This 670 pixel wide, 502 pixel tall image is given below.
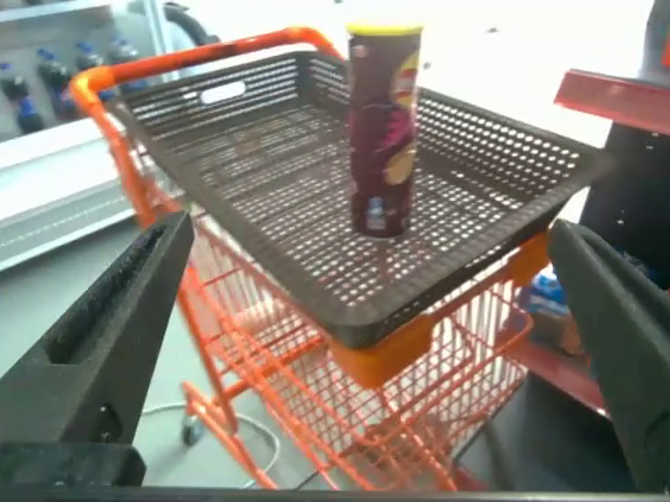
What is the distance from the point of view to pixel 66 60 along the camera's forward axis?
1.176 meters

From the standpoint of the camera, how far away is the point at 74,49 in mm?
1180

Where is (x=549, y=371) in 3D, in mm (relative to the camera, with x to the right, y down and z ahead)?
(294, 166, 618)

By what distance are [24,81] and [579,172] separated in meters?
1.251

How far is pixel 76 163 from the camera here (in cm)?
117.0

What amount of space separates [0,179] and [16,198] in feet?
0.183

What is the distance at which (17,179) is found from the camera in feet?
3.612

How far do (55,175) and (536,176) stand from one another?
1.156 meters

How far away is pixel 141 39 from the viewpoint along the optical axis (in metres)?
1.271

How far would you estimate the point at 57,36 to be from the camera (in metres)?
1.149

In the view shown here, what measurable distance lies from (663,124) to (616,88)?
0.056 metres

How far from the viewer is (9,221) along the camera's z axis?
1084 mm

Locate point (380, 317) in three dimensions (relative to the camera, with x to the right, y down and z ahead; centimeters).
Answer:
(3.1, 4.6, 31.2)

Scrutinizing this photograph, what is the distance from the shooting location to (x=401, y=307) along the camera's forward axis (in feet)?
1.056

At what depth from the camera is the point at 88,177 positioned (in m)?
1.177

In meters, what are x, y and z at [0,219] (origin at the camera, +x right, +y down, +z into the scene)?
(-0.788, -0.074, 1.049)
